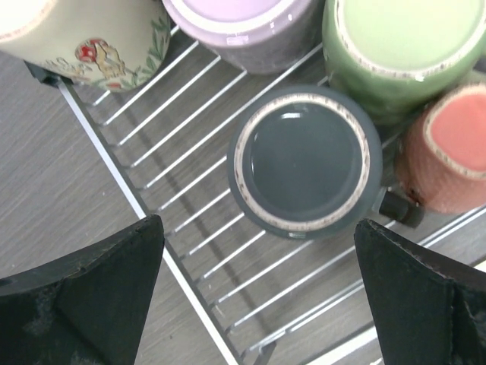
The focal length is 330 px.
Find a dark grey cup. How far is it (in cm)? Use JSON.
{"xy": [305, 160], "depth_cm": 17.0}
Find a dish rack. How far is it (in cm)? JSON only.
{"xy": [267, 285], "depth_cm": 31.1}
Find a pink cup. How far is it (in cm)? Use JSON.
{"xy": [260, 32], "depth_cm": 18.0}
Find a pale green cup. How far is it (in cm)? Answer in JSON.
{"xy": [404, 46], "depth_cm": 15.4}
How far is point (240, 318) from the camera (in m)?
0.317
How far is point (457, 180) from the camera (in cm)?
15.6
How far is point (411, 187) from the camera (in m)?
0.199
